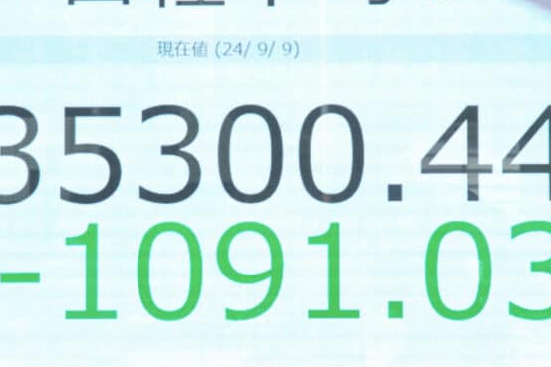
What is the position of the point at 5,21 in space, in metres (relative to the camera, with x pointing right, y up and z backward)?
(-0.76, 0.46, -8.80)

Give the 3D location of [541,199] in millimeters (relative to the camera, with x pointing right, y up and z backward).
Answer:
(745, -45, -8761)

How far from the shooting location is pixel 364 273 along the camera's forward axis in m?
8.77

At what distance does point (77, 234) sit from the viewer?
28.9 ft

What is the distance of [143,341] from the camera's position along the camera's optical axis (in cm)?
876

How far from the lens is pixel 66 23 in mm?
8798

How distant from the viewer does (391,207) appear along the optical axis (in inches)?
346

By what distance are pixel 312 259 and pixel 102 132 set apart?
690mm

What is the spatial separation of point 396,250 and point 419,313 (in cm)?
19

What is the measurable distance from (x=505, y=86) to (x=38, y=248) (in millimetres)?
1390

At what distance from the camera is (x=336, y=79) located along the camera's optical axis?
8778 mm

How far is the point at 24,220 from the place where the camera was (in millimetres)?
8806

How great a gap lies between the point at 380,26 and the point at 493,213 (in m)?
0.62

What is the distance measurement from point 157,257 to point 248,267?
0.26 m

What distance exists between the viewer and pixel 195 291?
878 cm

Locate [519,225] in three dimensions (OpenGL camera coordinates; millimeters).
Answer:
(684, -117, -8762)

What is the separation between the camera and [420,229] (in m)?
8.76

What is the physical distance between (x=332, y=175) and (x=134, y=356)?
75cm
